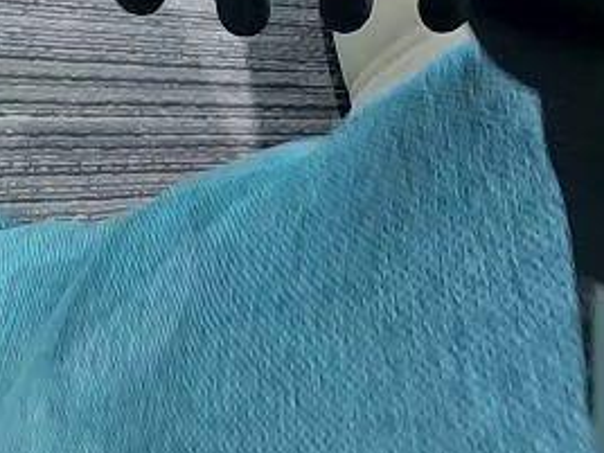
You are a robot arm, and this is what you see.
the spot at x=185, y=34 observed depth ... 0.536 m
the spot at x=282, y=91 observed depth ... 0.565 m
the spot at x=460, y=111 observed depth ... 0.139 m
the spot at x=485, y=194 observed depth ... 0.134 m
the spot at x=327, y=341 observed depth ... 0.154 m
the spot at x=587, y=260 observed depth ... 0.067 m
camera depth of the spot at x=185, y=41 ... 0.535 m
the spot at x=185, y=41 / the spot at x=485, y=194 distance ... 0.441 m
